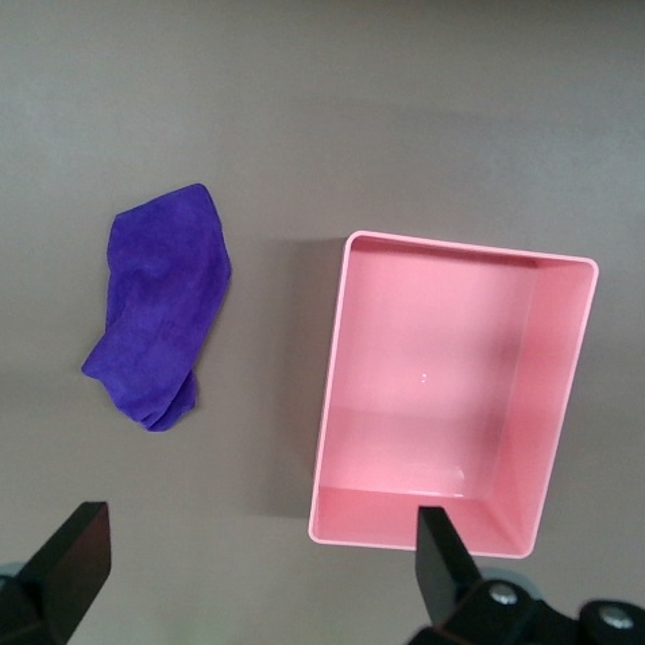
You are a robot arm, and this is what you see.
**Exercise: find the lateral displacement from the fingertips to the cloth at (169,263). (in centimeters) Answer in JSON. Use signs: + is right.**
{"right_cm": -13.1}

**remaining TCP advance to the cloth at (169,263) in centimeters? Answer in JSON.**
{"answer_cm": 41.8}

